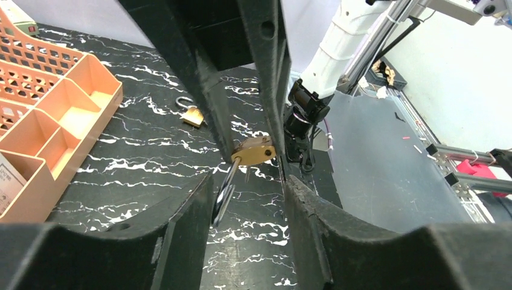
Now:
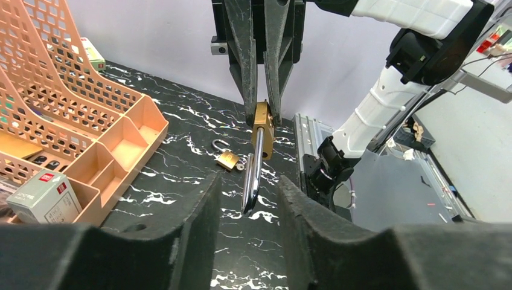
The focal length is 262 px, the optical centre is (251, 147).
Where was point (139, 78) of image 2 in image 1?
[83, 41]
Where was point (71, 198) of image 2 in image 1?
[9, 172]
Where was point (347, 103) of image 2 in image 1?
[315, 44]
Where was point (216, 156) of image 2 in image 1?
[182, 114]
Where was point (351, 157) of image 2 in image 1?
[325, 96]
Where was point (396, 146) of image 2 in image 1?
[369, 86]
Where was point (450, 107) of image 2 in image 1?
[419, 45]
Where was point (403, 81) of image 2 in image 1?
[368, 2]
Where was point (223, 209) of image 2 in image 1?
[196, 167]
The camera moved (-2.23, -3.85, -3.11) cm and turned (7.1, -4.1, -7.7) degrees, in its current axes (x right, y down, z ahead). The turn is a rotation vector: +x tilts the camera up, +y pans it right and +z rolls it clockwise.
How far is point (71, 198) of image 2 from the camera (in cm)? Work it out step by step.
Match in image 1: (9, 172)
Lens distortion: small
Without the rotation = (9, 172) rotated by (-7.1, 4.1, 7.7) degrees = (36, 173)
Shift in x = 36 - 71 = -35 px
Pixels from centre = 36 - 251 = -215 px
Depth = (focal length * move right - pixels from centre * move ahead) / shift = (262 * (-2.23) - (-215) * (-3.11)) / (-35) = (-584.26 - 668.65) / (-35) = -1252.91 / (-35) = 35.8 cm
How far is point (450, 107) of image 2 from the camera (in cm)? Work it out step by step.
Match in image 1: (419, 45)
Lens distortion: small
Without the rotation = (419, 45) rotated by (-7.1, 4.1, 7.7) degrees = (451, 101)
Shift in y = 101 - 107 = -6 px, too small to triangulate
Depth by eye: about 257.1 cm
